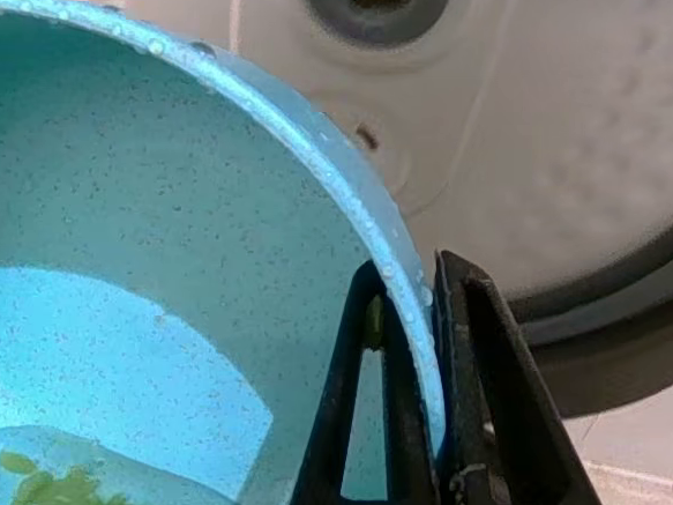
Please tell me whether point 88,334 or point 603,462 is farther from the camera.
point 603,462
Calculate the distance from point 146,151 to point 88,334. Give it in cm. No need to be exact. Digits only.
5
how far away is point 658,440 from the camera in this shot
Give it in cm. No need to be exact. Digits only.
41
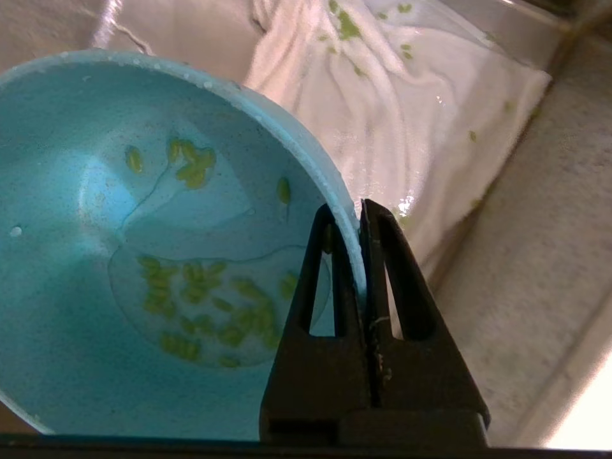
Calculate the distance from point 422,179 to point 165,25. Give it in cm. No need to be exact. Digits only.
29
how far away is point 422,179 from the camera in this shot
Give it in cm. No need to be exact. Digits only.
37
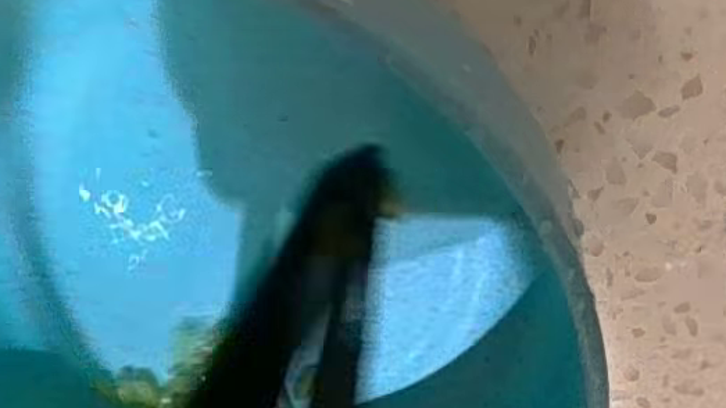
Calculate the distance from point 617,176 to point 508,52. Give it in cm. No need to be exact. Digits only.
3
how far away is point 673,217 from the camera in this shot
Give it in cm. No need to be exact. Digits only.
14
